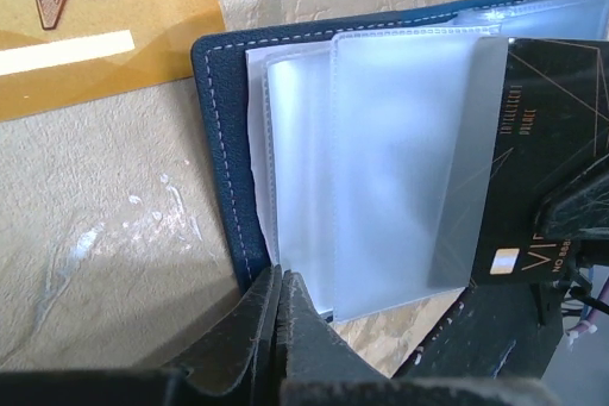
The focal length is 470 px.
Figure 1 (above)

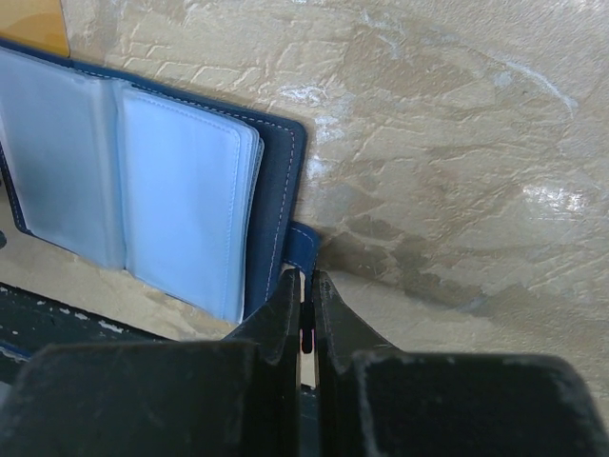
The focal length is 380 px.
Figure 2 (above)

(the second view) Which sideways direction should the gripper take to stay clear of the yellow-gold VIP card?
Right.
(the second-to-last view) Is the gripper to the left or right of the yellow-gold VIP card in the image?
Right.
